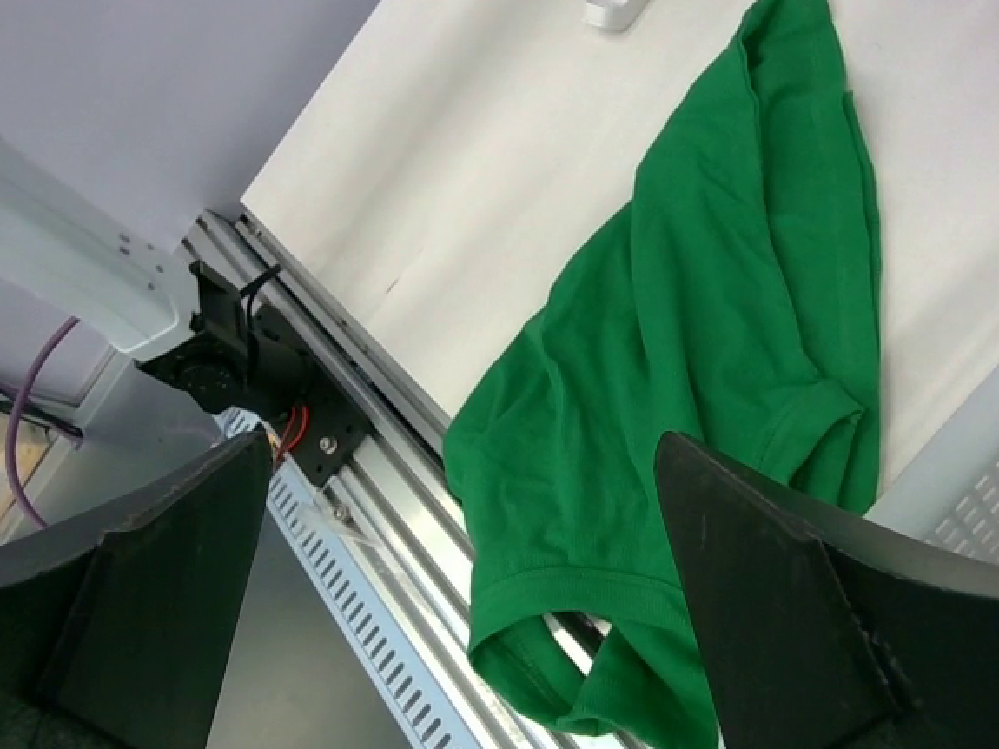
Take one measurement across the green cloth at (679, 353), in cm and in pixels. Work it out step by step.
True size ≈ 20.7 cm
Endpoints: (559, 282), (876, 470)
Size in pixels = √((876 - 559)² + (470 - 282)²) = 369 px
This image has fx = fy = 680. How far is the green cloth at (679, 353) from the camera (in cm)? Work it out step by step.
Depth = focal length × true size / size in pixels = 680 × 20.7 / 369 = 38.1 cm
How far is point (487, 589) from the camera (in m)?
0.388
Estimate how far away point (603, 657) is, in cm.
36.0
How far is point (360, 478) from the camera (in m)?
0.530
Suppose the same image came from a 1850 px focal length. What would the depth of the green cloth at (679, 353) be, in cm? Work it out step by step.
Depth = focal length × true size / size in pixels = 1850 × 20.7 / 369 = 103.8 cm
